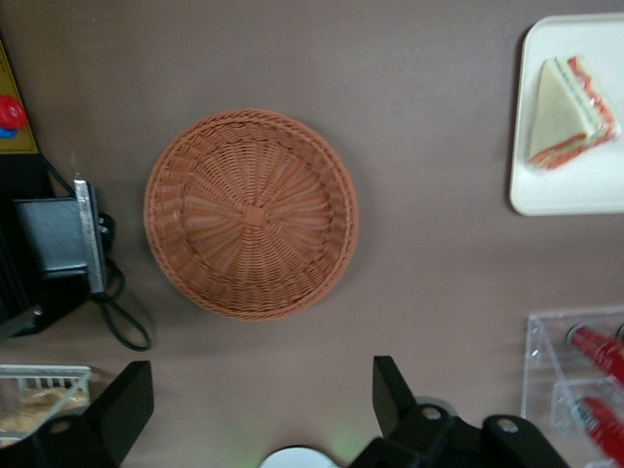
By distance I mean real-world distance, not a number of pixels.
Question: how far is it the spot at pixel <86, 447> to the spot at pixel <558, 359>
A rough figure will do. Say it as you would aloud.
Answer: twenty-nine inches

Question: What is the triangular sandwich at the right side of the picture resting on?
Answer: A white tray

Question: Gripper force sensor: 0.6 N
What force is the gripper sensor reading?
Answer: The gripper force sensor reads 0.6 N.

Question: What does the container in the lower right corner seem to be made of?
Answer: Clear plastic

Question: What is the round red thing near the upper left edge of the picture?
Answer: A red button

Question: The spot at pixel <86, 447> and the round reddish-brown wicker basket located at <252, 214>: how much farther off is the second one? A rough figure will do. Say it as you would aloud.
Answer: eighteen inches

